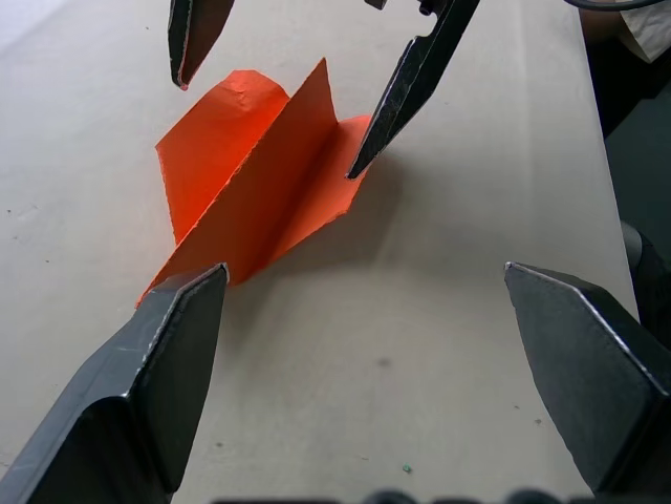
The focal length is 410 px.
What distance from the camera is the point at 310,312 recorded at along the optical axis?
165 millimetres

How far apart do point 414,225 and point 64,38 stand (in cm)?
22.0

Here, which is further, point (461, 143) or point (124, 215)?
point (461, 143)

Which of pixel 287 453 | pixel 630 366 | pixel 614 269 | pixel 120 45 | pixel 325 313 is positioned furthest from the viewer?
pixel 120 45

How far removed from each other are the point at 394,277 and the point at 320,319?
0.128 ft

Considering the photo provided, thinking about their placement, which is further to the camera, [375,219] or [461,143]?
[461,143]

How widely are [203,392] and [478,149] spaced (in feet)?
0.663

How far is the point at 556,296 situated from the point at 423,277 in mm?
102

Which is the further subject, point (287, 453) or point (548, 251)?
point (548, 251)

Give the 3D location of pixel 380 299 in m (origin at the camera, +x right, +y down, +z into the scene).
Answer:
(0.018, 0.020, 0.173)

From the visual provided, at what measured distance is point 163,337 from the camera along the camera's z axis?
6.6cm

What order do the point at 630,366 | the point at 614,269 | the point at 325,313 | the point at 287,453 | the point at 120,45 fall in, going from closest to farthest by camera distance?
the point at 630,366 → the point at 287,453 → the point at 325,313 → the point at 614,269 → the point at 120,45

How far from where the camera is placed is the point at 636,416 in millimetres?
60

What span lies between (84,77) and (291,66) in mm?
113

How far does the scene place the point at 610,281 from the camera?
19.0 cm

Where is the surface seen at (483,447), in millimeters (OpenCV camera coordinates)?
(52, 69, 145)

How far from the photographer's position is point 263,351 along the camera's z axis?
0.153m

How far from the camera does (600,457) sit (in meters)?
0.068

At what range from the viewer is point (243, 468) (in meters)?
0.130

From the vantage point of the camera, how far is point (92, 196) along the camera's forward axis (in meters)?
0.178

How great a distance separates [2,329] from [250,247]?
0.090 meters

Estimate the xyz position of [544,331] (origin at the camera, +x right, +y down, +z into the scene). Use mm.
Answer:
(43, 17, 85)

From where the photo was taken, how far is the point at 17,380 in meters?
0.134
